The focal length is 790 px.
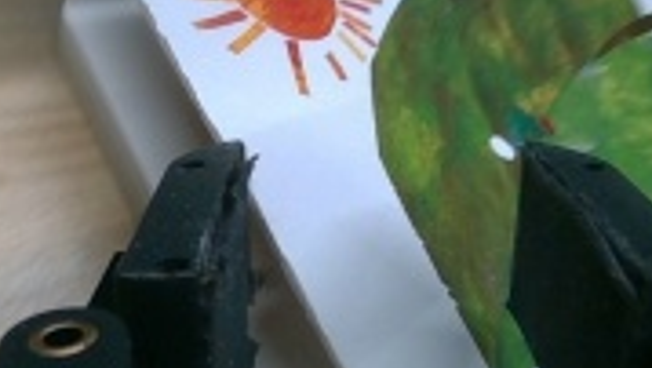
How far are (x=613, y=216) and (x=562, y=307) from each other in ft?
0.04

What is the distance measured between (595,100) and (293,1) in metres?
0.07

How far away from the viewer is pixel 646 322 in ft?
0.23

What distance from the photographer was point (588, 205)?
8.4 centimetres

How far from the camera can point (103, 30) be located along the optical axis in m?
0.15

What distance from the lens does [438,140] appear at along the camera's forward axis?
14.2 cm

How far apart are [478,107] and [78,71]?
0.257ft

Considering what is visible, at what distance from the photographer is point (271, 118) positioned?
12.3cm

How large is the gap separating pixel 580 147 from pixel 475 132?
0.03 meters

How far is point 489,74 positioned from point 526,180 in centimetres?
7.3

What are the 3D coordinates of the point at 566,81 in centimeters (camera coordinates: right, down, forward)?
(5.4, -2.3, 17.7)

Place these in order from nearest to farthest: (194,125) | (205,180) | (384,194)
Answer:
(205,180) → (384,194) → (194,125)

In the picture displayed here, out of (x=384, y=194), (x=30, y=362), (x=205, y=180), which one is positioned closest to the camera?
(x=30, y=362)

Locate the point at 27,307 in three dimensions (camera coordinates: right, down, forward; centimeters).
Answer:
(-4.6, 1.9, 12.1)

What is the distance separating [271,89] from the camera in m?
0.13

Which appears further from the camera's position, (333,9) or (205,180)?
(333,9)

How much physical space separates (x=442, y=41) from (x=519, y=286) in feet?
0.26

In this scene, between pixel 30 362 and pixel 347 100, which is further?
pixel 347 100

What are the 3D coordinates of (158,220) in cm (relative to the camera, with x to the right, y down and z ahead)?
(-1.7, 0.4, 7.9)

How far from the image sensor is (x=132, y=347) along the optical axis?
68mm

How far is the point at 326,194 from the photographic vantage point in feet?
0.39

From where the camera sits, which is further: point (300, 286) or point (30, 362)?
point (300, 286)

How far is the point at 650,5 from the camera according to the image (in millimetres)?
223
